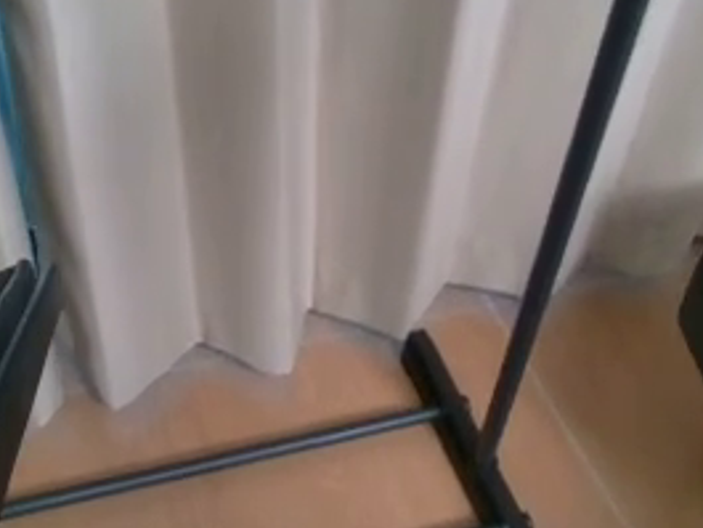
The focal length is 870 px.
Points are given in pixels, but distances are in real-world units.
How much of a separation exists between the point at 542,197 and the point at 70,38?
58.2 cm

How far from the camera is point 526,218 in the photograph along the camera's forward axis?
3.487 ft

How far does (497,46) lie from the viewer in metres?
0.930

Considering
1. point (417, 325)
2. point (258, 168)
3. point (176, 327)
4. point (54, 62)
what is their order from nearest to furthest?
point (54, 62)
point (258, 168)
point (176, 327)
point (417, 325)

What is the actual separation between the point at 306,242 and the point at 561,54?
331 mm

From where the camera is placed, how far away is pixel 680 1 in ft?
3.017

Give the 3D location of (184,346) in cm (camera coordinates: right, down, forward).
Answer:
(-19.7, 9.5, 100.6)

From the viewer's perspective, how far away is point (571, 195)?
0.686 meters

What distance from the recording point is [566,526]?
3.082 ft

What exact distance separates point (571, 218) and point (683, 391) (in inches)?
19.88

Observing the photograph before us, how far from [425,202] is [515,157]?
0.142 metres

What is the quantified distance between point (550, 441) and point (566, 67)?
0.423 meters

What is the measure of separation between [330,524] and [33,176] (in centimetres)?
46.7

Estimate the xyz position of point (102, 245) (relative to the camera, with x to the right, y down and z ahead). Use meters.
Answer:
(-0.233, -0.018, 0.801)

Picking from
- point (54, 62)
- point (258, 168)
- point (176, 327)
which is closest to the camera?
point (54, 62)

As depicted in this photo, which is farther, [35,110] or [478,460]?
[478,460]

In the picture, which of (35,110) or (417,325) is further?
(417,325)

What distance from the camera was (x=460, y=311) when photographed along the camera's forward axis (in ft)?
3.807

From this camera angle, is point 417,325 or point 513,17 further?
point 417,325

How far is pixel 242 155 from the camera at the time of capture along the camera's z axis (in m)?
0.817

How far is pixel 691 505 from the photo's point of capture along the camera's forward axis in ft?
3.194

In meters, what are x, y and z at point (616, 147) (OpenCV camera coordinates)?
(0.301, -0.133, 1.021)

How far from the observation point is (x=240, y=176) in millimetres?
832
